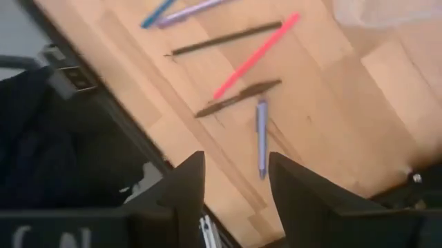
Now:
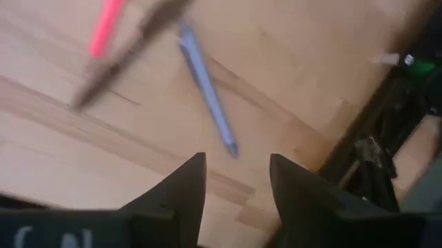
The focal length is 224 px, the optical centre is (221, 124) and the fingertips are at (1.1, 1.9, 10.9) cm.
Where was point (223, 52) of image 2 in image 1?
[279, 118]
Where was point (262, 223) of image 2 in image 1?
[263, 231]
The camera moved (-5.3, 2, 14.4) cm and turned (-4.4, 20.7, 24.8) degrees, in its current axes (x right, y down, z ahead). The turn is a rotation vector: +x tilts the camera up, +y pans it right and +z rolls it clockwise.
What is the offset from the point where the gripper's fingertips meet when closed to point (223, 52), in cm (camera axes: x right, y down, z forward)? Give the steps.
In image 1: (279, 118)
Lens distortion: small
Without the rotation = (279, 118) rotated by (4.4, -20.7, -24.8) degrees = (188, 95)
Parallax in y = 95 − 52 = 43 px
Pixels from centre = 95 − 124 = -29 px
Depth = (focal length × move down − pixels from centre × move ahead) ÷ parallax = (224 × 2 − (-29) × 14.4) ÷ 43 = (448 − (-417.6)) ÷ 43 = 865.6 ÷ 43 = 20.1 cm
Right of the camera = (x − centre x) × depth ÷ focal length = (223 − 221) × 20.1 ÷ 224 = 0.2 cm
Down from the camera = (y − centre y) × depth ÷ focal length = (52 − 124) × 20.1 ÷ 224 = -6.5 cm
From the fingertips = (right, down, depth) − fingertips = (0.2, -6.5, 20.1) − (1.1, 1.9, 10.9) = (-0.9, -8.4, 9.2) cm
Between the fingers? no
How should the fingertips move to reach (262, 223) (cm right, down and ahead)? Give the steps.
In image 1: (263, 231)
Lens distortion: small
Without the rotation = (263, 231) rotated by (4.4, -20.7, -24.8) degrees = (219, 199)
Parallax in x = 219 − 262 = -43 px
Pixels from centre = 219 − 221 = -2 px
Depth = (focal length × move right − pixels from centre × move ahead) ÷ parallax = (224 × (-5.3) − (-2) × 14.4) ÷ (-43) = (-1187.2 − (-28.8)) ÷ (-43) = -1158.4 ÷ (-43) = 26.9 cm
Right of the camera = (x − centre x) × depth ÷ focal length = (262 − 221) × 26.9 ÷ 224 = 4.9 cm
Down from the camera = (y − centre y) × depth ÷ focal length = (223 − 124) × 26.9 ÷ 224 = 11.9 cm
From the fingertips = (right, down, depth) − fingertips = (4.9, 11.9, 26.9) − (1.1, 1.9, 10.9) = (3.8, 10.0, 16.0) cm
Between the fingers? no
